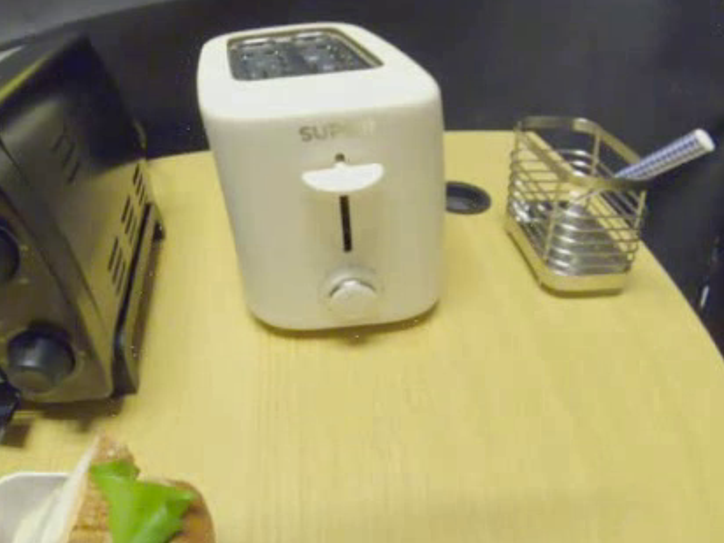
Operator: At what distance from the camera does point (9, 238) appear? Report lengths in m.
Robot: approximately 0.21 m
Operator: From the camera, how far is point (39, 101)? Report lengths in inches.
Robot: approximately 10 in
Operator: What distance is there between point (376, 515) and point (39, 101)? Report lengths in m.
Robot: approximately 0.29 m
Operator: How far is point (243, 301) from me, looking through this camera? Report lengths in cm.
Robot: approximately 38 cm
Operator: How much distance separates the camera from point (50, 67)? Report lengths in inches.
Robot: approximately 11 in
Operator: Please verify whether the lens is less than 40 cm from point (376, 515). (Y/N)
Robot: Y
